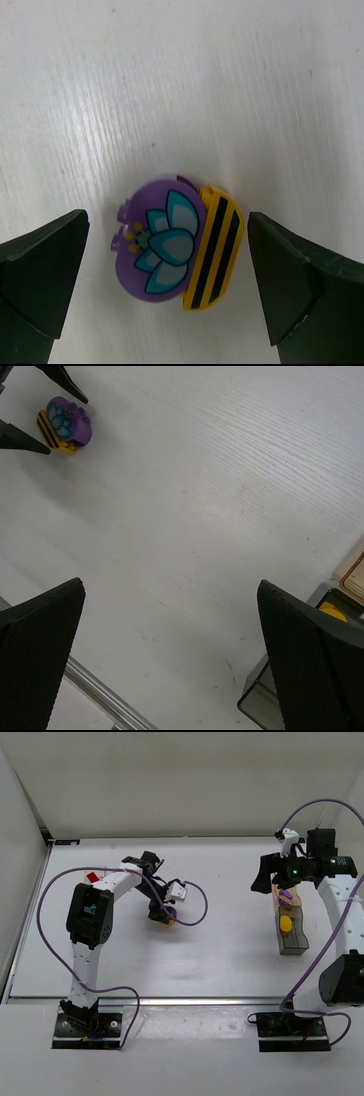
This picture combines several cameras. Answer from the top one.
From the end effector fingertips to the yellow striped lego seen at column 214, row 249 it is 0.029 metres.
